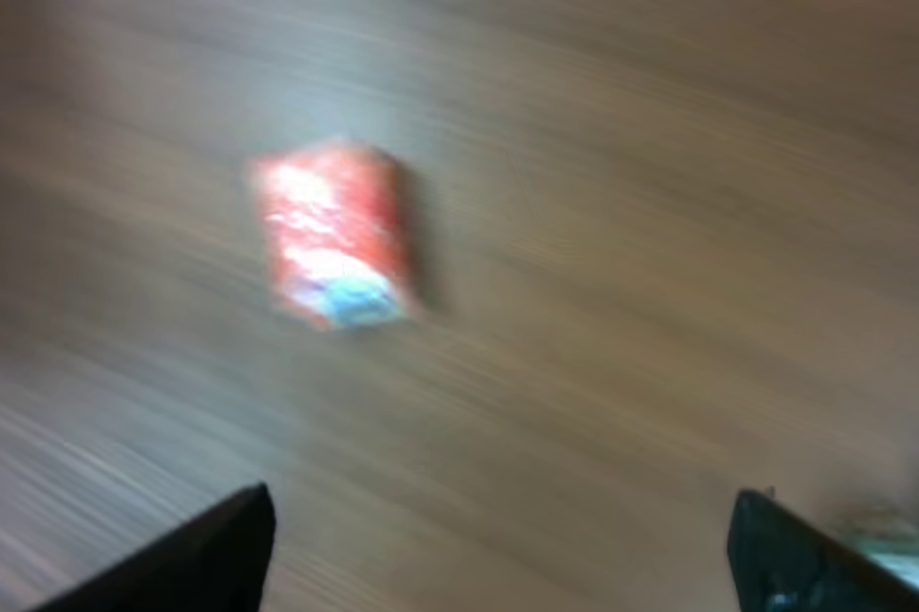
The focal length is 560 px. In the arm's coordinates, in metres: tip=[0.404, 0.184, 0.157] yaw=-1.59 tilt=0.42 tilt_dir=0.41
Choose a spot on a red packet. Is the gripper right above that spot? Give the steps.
Red packet: pixel (323, 184)
Spot straight below the gripper: (568, 367)
Offset right in the picture ≈ -0.107 m
Offset up in the picture ≈ 0.083 m
Picture right, in the arm's axes = (cos(yaw), sin(yaw)) = (cos(-1.59), sin(-1.59)) = (-0.019, -1.000)
Picture up, in the arm's axes = (-sin(yaw), cos(yaw)) = (1.000, -0.019)
Move = offset right · picture right + offset up · picture up = -0.107 · (-0.019, -1.000) + 0.083 · (1.000, -0.019) = (0.085, 0.105) m
Target = tip + move = (0.404, 0.184) + (0.085, 0.105) = (0.489, 0.289) m
Distance to move = √(0.085² + 0.105²) = 0.135 m
Lined up (within 0.02 m)? 0.135 ≥ 0.02, so no
